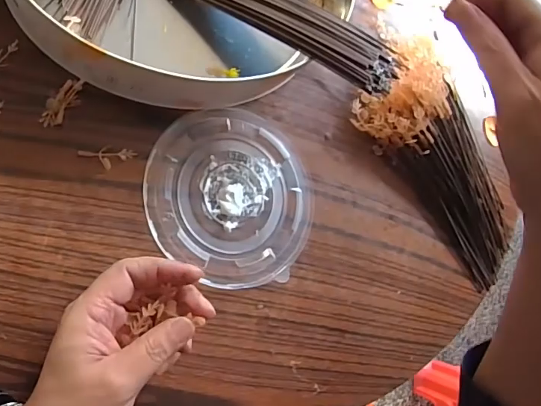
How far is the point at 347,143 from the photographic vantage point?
417 millimetres

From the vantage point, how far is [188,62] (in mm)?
353

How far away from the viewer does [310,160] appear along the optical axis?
395 millimetres

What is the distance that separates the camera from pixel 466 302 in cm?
47.8

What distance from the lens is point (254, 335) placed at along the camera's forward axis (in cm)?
35.9

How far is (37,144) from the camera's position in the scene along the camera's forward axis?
295 mm

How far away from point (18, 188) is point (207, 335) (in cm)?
18.1

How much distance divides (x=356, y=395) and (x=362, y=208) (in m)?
0.17

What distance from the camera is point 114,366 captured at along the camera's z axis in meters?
0.24

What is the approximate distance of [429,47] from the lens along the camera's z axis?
1.431 ft

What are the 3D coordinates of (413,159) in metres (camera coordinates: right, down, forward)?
(0.146, -0.045, 0.441)

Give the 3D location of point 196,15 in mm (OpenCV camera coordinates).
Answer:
(-52, -159, 364)

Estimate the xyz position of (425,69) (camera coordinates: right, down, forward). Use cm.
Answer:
(16.0, -12.9, 41.9)

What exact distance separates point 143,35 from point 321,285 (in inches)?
9.83

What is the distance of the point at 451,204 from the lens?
458 mm
